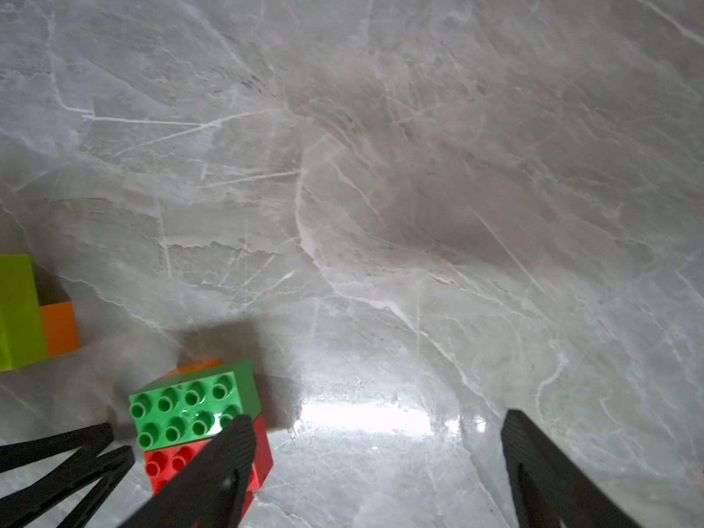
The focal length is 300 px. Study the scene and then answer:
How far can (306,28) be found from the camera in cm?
19.0

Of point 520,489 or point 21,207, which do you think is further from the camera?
point 21,207

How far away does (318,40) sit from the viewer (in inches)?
7.45

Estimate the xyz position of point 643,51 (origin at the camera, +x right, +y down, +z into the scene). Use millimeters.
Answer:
(172, -117, 163)

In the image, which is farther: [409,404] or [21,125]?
[21,125]

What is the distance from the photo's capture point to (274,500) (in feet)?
0.692

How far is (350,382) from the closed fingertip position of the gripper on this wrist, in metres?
0.106

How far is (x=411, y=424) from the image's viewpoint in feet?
0.638

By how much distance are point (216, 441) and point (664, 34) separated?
0.290 m

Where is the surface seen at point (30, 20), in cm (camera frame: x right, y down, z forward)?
(-21.8, -15.5, 21.6)

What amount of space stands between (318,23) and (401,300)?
0.564ft

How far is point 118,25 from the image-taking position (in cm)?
20.7

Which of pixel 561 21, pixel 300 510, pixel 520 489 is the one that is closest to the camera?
pixel 520 489

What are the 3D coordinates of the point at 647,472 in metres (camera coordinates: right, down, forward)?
(0.186, 0.122, 0.175)

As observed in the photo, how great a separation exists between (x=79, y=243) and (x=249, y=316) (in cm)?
13.0

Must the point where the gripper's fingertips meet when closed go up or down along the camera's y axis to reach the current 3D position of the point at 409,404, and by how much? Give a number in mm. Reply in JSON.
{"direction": "down", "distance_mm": 36}

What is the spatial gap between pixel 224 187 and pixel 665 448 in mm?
321

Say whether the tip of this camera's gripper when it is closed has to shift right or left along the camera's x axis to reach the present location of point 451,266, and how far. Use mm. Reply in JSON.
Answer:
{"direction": "right", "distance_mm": 57}

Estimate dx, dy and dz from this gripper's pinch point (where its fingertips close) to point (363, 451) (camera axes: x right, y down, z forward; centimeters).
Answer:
(0.1, 6.7, 10.5)

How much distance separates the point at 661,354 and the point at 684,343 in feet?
0.049

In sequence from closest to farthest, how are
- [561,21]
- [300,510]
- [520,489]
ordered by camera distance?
[520,489] → [561,21] → [300,510]

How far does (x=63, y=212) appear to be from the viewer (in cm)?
22.0

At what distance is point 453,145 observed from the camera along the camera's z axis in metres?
0.181

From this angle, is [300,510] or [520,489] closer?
[520,489]

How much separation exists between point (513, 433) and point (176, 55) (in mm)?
268

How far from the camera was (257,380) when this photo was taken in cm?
20.8

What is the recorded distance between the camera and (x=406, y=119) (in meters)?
0.184
